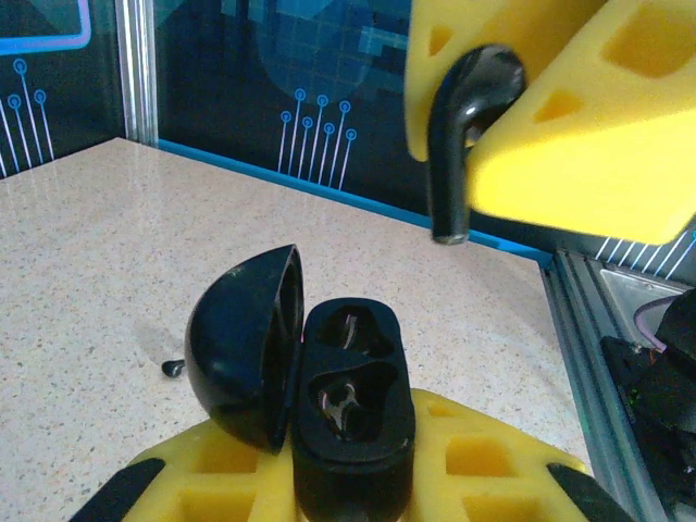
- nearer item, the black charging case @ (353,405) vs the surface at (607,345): The black charging case @ (353,405)
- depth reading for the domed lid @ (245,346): 2.4 inches
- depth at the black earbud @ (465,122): 2.5 inches
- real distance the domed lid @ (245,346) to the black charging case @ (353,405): 0.9 inches
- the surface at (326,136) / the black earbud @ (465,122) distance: 25.2 inches
